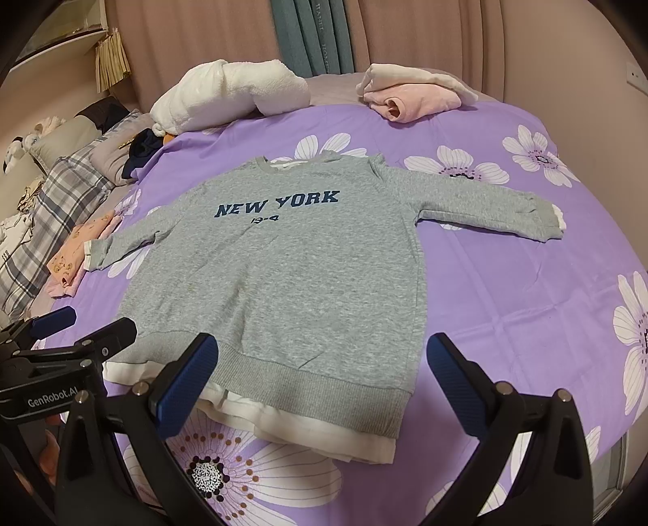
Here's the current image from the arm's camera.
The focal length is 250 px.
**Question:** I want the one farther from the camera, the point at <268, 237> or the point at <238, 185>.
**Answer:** the point at <238, 185>

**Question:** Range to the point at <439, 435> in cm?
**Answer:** 14.2cm

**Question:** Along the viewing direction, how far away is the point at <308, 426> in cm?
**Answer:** 16.2cm

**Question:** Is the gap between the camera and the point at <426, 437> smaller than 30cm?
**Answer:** yep

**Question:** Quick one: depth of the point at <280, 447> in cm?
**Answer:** 15.4cm

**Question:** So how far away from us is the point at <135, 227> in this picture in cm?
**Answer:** 45.1cm

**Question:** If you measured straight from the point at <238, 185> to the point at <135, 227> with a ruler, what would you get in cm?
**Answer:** 28.1cm

